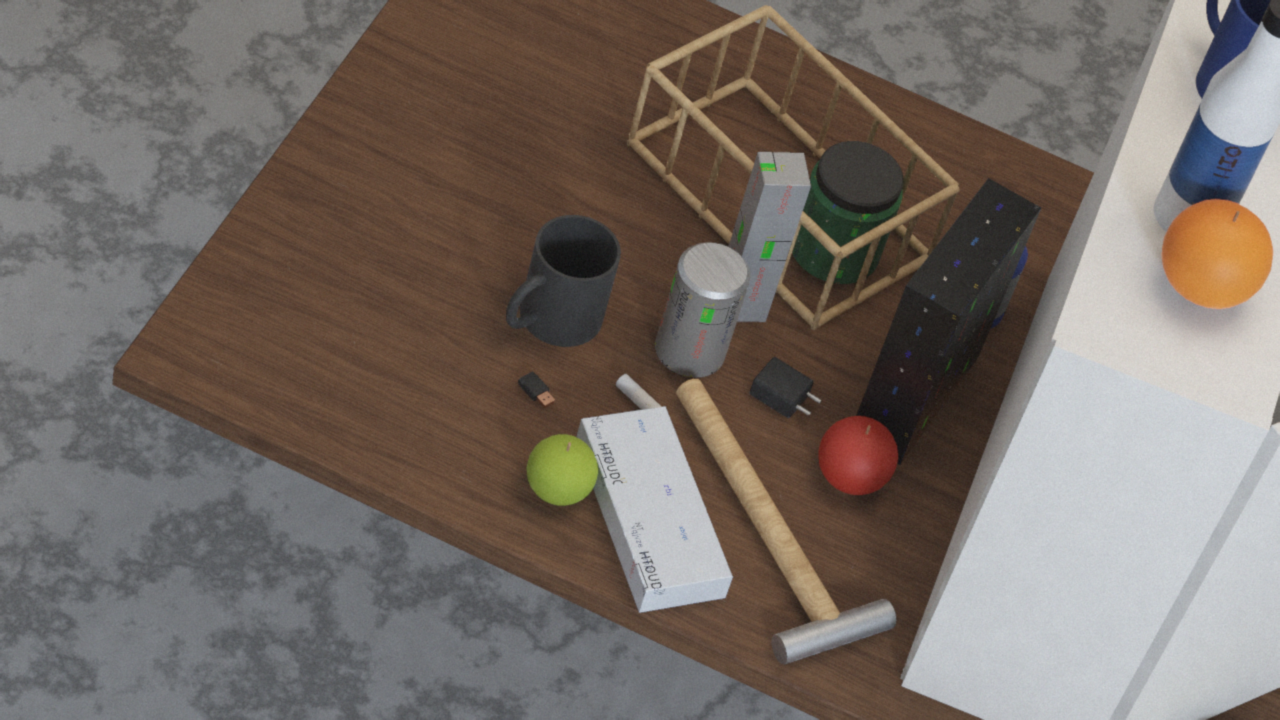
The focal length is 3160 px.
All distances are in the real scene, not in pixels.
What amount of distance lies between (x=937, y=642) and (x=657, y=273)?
0.500m

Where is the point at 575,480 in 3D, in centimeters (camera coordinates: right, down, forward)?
(-5.6, 10.5, 274.0)

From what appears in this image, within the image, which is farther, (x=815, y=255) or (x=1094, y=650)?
(x=815, y=255)

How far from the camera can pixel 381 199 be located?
2963 millimetres

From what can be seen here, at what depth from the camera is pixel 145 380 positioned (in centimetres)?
278.3

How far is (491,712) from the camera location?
132.38 inches

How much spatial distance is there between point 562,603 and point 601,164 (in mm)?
625

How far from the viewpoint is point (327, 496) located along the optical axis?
3.499 m

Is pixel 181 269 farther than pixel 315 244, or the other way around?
pixel 181 269

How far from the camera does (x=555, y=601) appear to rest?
136.49 inches

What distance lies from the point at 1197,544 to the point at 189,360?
914mm

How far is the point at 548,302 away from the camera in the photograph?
285.1 centimetres

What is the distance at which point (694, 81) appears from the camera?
313.4 cm

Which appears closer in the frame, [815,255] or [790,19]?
[815,255]

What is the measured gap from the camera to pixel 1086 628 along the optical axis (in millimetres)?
2584

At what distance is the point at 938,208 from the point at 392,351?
1.914 ft

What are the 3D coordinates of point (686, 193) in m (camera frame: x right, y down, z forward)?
(0.045, -0.160, 3.024)
